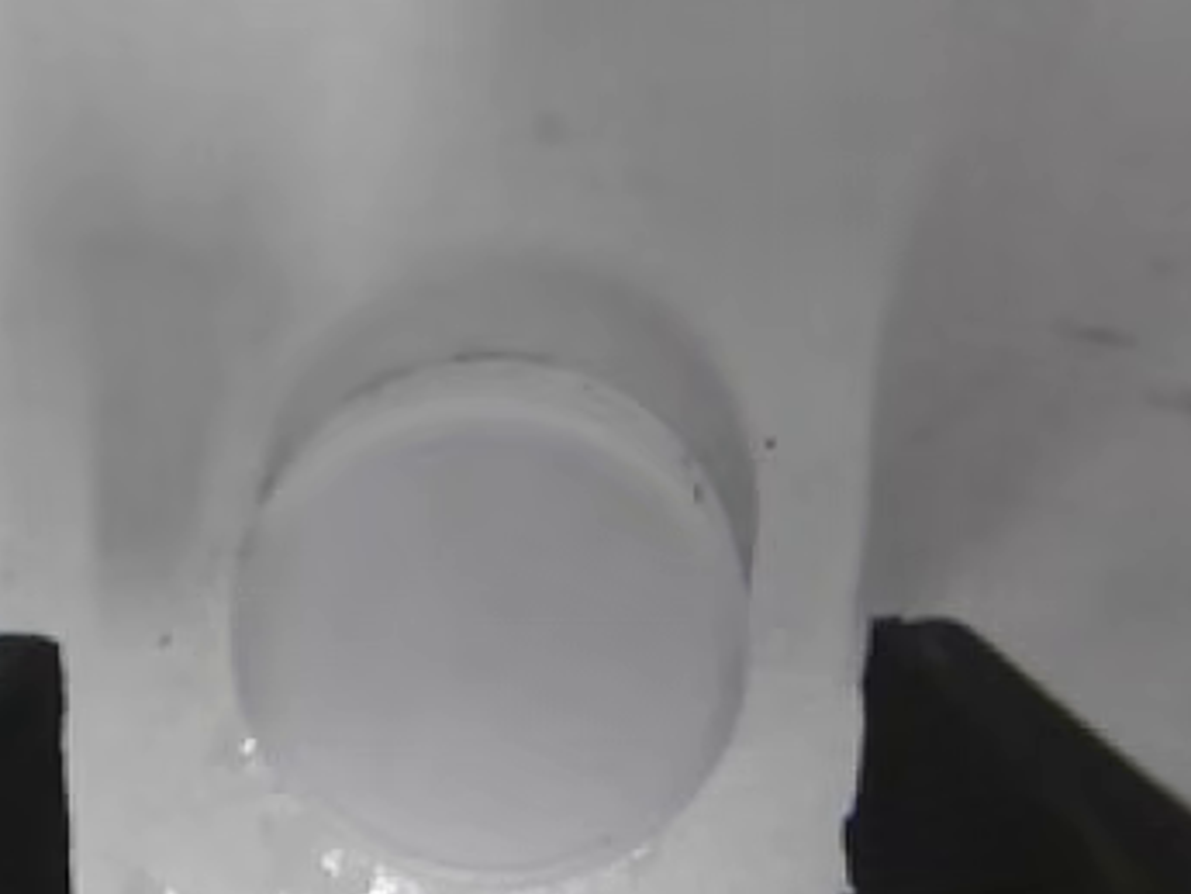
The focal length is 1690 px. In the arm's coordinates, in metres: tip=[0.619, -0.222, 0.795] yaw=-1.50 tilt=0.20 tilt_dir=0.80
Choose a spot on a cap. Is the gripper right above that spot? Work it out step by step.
Cap: pixel (485, 633)
Spot straight below the gripper: (477, 700)
Error right in the image ≈ 0.000 m
Error up in the image ≈ 0.006 m
Image right, in the arm's axes = (cos(yaw), sin(yaw)) = (cos(-1.50), sin(-1.50)) = (0.071, -0.997)
Image up, in the arm's axes = (-sin(yaw), cos(yaw)) = (0.997, 0.071)
Move = error right × image right + error up × image up = 0.000 × (0.071, -0.997) + 0.006 × (0.997, 0.071) = (0.006, 0.000) m
Target = tip + move = (0.619, -0.222) + (0.006, 0.000) = (0.625, -0.222) m
Distance to move = √(0.006² + 0.000²) = 0.006 m
Lined up (within 0.02 m)? 0.006 < 0.02, so yes
